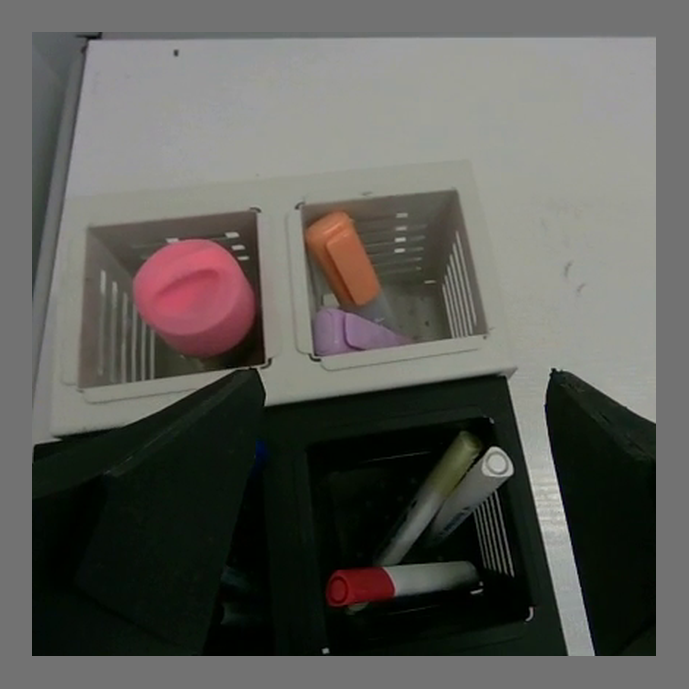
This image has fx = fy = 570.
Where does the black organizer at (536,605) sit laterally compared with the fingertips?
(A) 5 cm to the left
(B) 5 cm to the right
B
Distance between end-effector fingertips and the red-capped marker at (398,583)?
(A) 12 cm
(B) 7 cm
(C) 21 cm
A
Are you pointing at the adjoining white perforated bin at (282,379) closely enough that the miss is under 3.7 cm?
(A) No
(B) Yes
A
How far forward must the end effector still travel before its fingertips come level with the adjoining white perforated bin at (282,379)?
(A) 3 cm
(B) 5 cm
B
